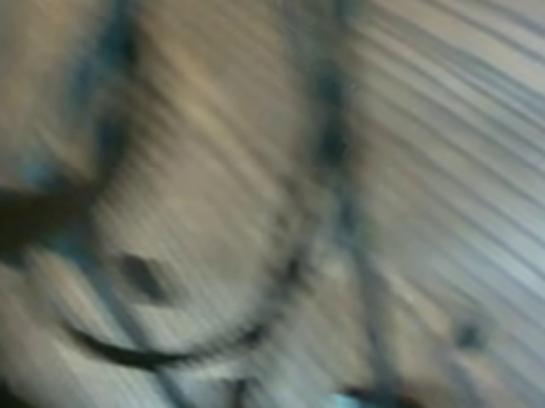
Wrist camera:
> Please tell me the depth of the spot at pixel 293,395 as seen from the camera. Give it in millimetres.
About 248 millimetres from the camera.
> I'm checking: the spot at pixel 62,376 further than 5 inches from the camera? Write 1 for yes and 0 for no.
1
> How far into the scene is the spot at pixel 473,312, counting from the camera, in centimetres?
About 23.9 centimetres.
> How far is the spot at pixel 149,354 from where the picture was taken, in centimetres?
25.9 centimetres, roughly.
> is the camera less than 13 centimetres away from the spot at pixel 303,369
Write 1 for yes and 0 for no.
0
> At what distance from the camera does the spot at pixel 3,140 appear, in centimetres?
It's 27.6 centimetres away.
